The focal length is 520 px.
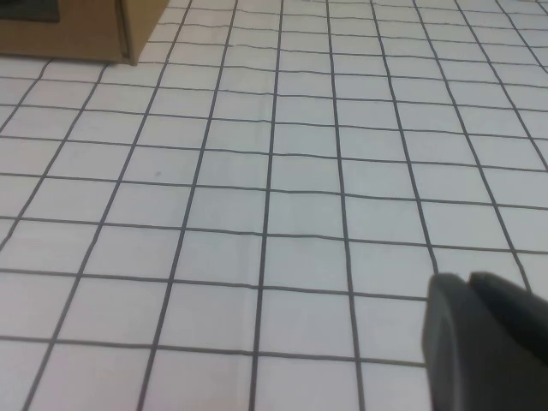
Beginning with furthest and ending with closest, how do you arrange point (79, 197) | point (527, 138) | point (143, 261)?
point (527, 138)
point (79, 197)
point (143, 261)

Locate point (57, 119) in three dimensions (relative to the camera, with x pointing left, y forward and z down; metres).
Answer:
(0.153, 0.380, -0.067)

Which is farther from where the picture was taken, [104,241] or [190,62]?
[190,62]

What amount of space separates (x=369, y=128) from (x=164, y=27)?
237 mm

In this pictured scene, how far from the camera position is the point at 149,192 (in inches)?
12.86

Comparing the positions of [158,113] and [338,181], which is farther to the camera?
[158,113]

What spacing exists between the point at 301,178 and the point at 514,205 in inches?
5.32

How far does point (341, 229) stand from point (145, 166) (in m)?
0.137

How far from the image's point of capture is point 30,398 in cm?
22.7

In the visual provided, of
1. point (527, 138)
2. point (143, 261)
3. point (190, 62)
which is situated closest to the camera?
point (143, 261)

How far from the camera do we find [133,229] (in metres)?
0.302

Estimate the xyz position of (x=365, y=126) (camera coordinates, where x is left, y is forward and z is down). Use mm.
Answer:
(-73, 389, -64)

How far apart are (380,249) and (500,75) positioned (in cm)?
25.1

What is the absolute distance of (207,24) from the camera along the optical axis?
50.8 centimetres

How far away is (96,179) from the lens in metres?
0.334

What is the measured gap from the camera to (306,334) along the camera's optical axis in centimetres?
25.5

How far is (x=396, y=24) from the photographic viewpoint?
526 millimetres

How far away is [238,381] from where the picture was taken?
0.773ft

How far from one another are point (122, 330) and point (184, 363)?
3.6 centimetres

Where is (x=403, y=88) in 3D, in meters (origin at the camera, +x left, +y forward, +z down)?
(-0.113, 0.432, -0.102)

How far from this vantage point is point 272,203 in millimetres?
323

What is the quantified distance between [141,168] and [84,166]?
0.122 feet

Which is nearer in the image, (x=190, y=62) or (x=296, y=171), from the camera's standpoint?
(x=296, y=171)
